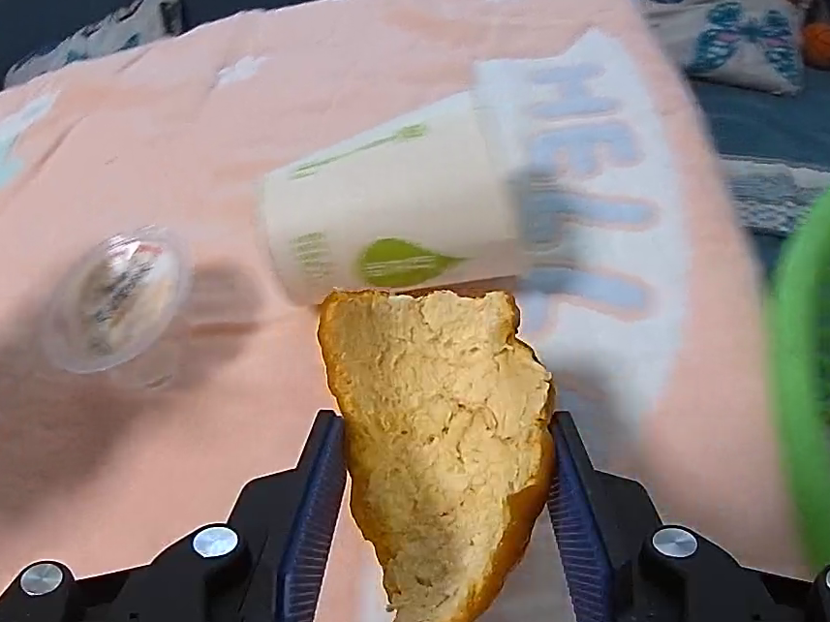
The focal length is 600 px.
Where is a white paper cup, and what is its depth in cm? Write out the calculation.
Location: (390, 224)
Opposite edges: (274, 272), (507, 175)
Apparent size = √((507 - 274)² + (272 - 175)²) = 252 px
Actual size ≈ 8.4 cm
Depth = focal length · actual size / apparent size = 600 · 8.4 / 252 = 20.0 cm
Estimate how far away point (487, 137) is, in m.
0.185
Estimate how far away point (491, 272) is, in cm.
20.1
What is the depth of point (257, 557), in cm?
7.6
